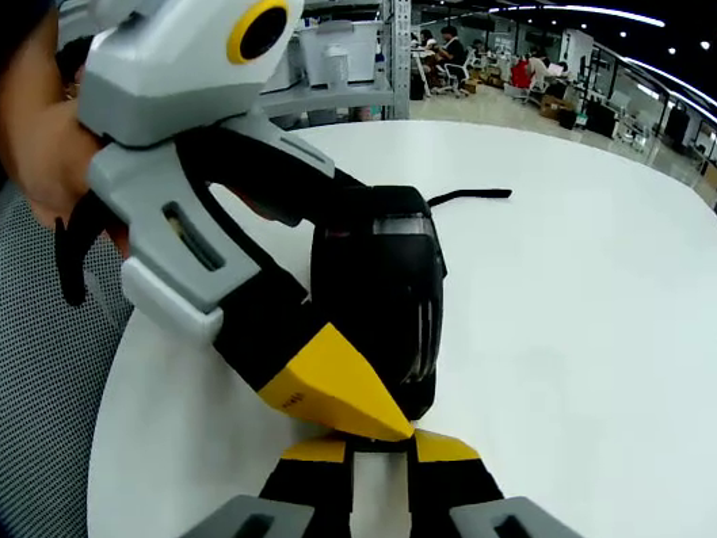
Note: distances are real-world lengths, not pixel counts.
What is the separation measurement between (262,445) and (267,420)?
0.044 ft

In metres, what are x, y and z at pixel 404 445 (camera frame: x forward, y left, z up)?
(0.105, -0.019, -0.075)

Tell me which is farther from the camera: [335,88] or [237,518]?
[335,88]

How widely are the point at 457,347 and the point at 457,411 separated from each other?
36mm

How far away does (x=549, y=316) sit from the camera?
0.496 ft

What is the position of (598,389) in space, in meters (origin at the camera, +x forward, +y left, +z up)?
(0.111, -0.138, -0.067)

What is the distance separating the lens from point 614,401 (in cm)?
10.2

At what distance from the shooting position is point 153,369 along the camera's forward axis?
0.148 meters

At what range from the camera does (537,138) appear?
38.9 cm

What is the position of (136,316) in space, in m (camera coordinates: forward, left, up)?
(0.182, 0.185, -0.033)

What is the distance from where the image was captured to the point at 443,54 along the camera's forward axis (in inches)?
121.41

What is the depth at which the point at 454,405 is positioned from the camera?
0.122 meters

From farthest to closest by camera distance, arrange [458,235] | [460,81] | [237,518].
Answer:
[460,81], [458,235], [237,518]

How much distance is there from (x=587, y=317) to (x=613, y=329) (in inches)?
0.96

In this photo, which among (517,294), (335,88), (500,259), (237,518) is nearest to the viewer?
(237,518)

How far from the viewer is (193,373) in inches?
5.73

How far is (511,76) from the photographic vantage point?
10.849 feet

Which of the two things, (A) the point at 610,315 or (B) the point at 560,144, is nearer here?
(A) the point at 610,315

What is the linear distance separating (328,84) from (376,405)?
3.440 feet

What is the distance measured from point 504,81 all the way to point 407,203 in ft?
17.497

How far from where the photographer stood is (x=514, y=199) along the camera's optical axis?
245 millimetres

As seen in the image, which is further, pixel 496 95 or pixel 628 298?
pixel 496 95

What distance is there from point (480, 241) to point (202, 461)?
232 millimetres
